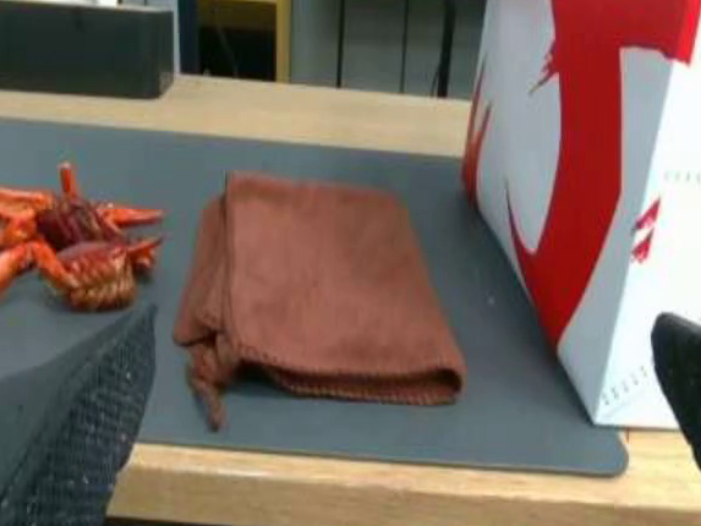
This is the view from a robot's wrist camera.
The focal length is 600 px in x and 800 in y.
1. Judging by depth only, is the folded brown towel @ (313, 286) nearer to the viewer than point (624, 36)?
nope
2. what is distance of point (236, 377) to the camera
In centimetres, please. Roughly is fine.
29 centimetres
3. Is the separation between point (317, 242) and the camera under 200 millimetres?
nope
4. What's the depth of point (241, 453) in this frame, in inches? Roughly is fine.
10 inches
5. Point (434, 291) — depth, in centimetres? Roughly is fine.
37 centimetres
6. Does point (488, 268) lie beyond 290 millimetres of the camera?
yep
